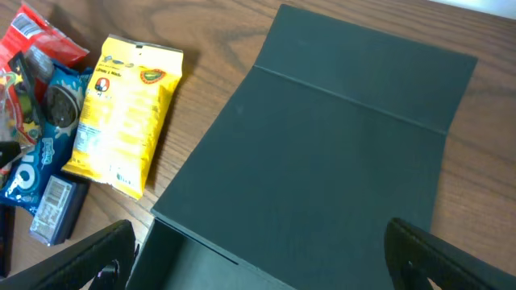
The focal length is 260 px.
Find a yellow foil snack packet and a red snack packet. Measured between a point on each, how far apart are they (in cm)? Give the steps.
Yellow foil snack packet: at (137, 73), depth ≈ 29.1 cm
Red snack packet: at (33, 37), depth ≈ 31.5 cm
Offset across the image ≈ 14.7 cm
Depth offset = 31.5 - 29.1 = 2.4 cm
Straight-line distance = sqrt(offset across the image^2 + depth offset^2) = sqrt(14.7^2 + 2.4^2) = 14.9 cm
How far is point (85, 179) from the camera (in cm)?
32.1
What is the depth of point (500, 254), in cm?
22.3
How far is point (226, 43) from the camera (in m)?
0.299
